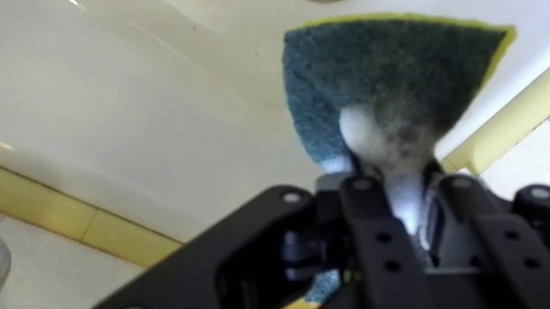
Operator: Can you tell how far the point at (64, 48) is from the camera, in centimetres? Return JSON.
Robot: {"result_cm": 44.9}
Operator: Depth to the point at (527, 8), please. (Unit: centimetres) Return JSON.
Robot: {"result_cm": 43.7}
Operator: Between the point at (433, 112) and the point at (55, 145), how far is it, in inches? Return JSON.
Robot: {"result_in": 17.1}
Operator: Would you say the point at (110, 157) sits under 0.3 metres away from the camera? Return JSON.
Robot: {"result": false}
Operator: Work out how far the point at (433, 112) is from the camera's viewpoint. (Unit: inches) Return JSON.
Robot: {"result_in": 5.4}
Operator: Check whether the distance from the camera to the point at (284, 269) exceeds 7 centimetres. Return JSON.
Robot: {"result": true}
